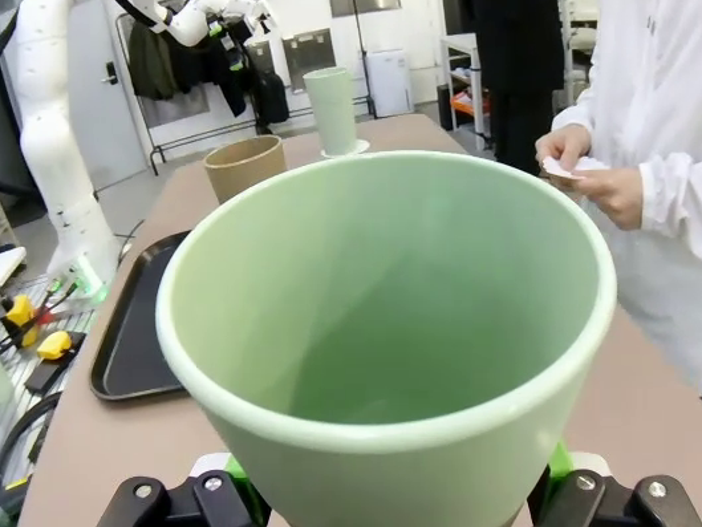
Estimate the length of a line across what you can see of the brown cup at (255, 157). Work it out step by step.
Real size ≈ 8.3 cm
Endpoints: (209, 181), (282, 144)
Size in pixels = √((282 - 209)² + (181 - 144)²) = 82 px
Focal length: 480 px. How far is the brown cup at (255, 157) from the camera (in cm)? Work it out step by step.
Depth = focal length × real size / size in pixels = 480 × 8.3 / 82 = 48.6 cm
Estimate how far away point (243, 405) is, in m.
0.061
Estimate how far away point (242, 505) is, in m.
0.088
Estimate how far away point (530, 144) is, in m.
2.368
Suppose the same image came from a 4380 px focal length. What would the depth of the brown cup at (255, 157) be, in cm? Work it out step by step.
Depth = focal length × real size / size in pixels = 4380 × 8.3 / 82 = 443.3 cm
